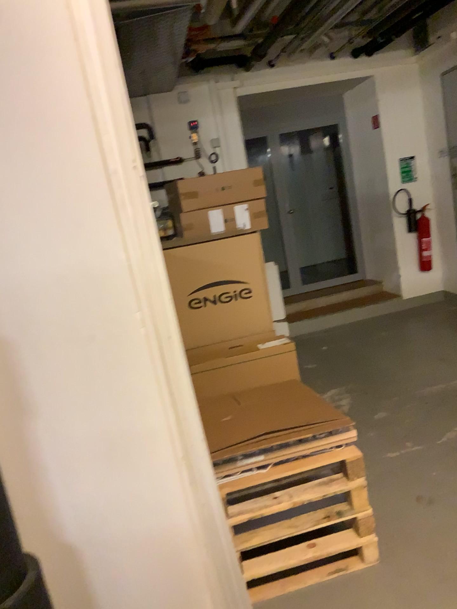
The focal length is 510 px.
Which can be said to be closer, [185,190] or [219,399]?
[219,399]

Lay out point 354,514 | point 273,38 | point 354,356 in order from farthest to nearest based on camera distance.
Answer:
point 354,356
point 273,38
point 354,514

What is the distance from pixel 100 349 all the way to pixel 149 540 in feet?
1.50

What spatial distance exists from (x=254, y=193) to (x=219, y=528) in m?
2.73

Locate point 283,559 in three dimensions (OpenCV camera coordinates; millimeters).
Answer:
(227, 1060, 2064)

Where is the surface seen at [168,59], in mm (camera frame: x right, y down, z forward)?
(-471, -1925, 4109)

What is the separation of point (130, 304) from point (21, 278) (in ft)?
0.77

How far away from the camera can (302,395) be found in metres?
2.29

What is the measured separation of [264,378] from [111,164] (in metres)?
1.92

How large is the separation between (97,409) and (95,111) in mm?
594

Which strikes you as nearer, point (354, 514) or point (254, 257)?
point (354, 514)

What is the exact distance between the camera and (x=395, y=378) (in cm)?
396

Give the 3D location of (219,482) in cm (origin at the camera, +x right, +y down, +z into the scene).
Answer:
(-3, 71, 195)

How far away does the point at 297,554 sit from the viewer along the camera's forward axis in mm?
2072

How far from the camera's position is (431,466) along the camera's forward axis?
270 centimetres

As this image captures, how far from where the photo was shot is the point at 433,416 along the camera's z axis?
10.6 ft

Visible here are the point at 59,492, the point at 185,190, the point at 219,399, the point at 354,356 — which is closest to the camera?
the point at 59,492

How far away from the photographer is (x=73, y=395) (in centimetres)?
107

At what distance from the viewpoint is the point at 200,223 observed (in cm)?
355

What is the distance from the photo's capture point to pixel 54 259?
1.00m

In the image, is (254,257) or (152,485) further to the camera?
(254,257)

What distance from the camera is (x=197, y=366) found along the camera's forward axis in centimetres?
288

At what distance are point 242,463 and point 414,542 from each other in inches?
34.4
